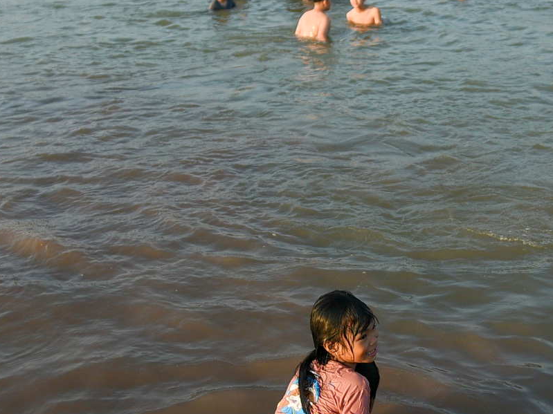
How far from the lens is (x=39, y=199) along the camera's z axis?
8104mm

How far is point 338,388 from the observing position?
355 centimetres

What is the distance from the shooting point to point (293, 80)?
469 inches

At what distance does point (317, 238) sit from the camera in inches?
271

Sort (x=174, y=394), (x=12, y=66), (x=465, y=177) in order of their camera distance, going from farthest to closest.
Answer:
(x=12, y=66) → (x=465, y=177) → (x=174, y=394)

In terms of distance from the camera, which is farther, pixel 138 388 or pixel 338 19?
pixel 338 19

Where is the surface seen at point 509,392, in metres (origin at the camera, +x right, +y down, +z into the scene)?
(1.40, 1.12, 4.77)

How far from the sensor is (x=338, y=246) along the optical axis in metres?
6.72

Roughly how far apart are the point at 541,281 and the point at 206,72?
7710 mm

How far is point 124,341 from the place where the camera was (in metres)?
5.69

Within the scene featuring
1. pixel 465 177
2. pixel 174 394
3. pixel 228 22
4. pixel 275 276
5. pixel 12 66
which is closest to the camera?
pixel 174 394

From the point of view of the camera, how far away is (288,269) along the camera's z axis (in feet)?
21.0

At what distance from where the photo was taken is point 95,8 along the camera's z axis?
714 inches

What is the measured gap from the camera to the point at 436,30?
14540 mm

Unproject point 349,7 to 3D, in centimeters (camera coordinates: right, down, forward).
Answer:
(161, -435, 1754)

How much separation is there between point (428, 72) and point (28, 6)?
35.2ft

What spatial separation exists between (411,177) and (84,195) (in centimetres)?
314

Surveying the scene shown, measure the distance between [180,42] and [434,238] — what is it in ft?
29.6

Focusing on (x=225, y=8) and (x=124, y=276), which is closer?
(x=124, y=276)

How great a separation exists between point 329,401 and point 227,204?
427 centimetres

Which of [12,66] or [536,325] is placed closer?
[536,325]

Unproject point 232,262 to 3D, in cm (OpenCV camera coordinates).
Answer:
(-32, 44, 660)

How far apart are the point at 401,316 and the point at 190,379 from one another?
1.49 m
